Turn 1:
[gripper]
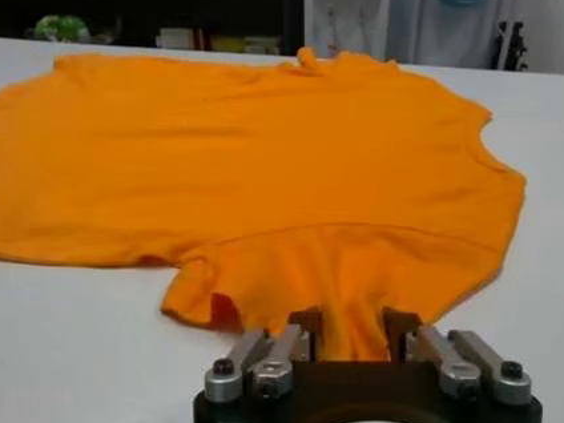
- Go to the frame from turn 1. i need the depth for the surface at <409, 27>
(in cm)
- About 178.2 cm
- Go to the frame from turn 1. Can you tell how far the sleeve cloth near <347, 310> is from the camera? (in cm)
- About 23.1 cm
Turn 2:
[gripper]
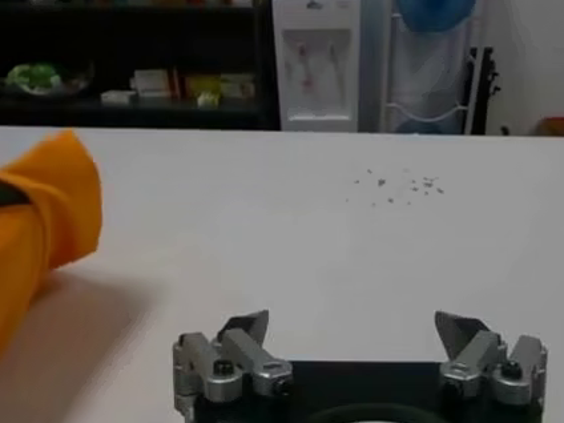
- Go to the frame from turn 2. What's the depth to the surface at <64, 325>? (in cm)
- About 35.8 cm
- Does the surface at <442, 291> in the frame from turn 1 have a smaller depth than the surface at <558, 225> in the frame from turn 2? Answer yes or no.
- Yes
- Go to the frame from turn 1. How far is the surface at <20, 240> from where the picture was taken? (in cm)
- About 29.6 cm
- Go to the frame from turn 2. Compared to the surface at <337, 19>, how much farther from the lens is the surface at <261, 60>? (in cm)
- About 25.3 cm
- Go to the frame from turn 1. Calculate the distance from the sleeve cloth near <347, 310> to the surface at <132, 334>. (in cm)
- About 10.9 cm
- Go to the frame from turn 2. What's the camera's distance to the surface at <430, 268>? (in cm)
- About 37.9 cm
